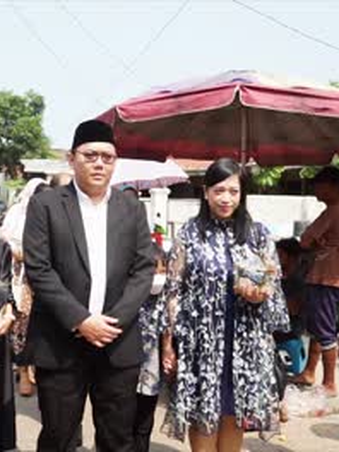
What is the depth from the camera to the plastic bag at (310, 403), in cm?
533.2
